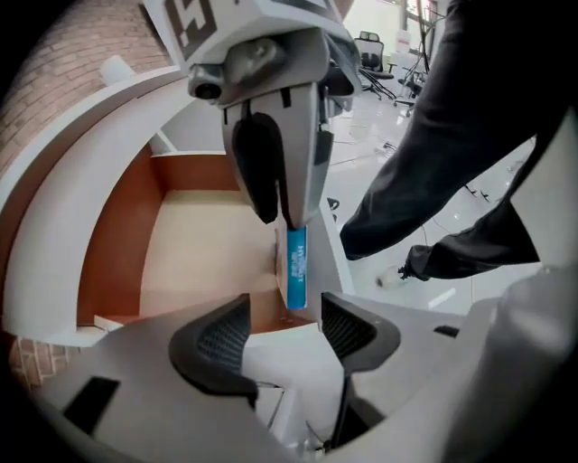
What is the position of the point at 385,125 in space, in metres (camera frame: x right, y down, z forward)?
(0.728, -0.776, 0.748)

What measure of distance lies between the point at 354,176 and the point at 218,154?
0.556 metres

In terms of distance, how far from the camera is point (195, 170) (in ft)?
0.809

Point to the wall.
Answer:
[64,82]

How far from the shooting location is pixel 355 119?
73.9 centimetres

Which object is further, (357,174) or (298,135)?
(357,174)

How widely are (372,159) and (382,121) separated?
0.541 metres

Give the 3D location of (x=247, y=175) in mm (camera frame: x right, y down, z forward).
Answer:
(-37, -46, 114)

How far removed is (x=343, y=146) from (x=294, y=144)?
0.750 meters

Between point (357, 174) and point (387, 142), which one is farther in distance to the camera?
point (387, 142)

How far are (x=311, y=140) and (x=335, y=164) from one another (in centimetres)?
61.4

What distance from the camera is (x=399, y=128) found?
0.747 m

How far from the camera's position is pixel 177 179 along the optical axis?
25.1 centimetres

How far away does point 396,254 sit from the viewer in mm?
424

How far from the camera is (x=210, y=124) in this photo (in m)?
0.623

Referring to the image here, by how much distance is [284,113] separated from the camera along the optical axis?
66 millimetres

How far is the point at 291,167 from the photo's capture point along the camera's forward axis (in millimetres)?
82
